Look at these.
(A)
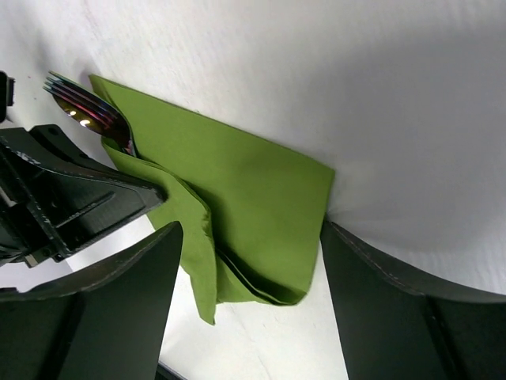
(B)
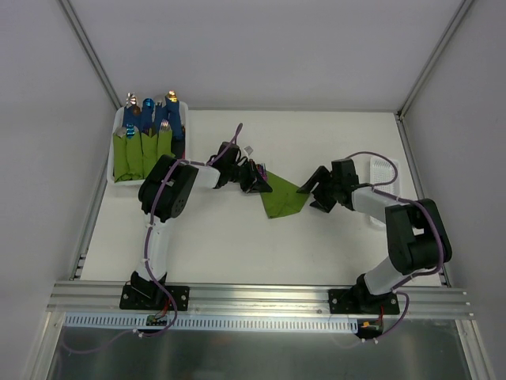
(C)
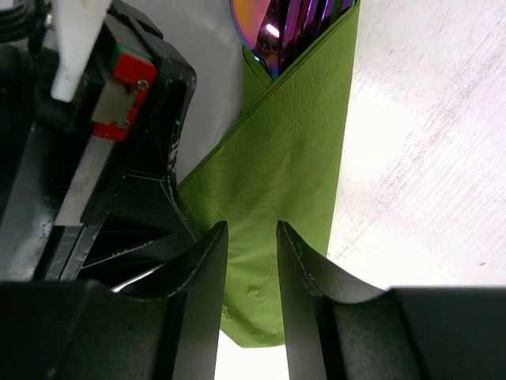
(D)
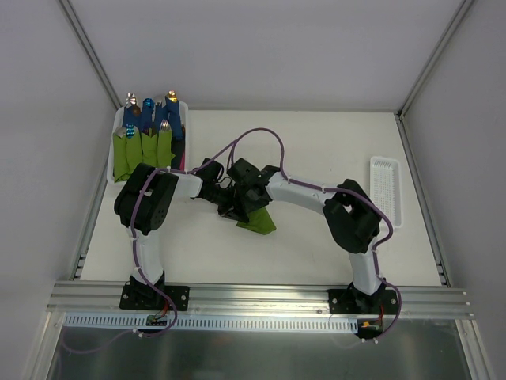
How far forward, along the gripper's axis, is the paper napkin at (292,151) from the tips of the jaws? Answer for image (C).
That'd be 1.1 inches.
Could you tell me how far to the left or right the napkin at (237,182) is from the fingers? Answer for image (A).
Something like 0.3 inches left.
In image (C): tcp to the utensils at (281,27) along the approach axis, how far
About 2.3 inches.
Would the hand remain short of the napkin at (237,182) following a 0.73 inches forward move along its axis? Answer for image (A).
Yes
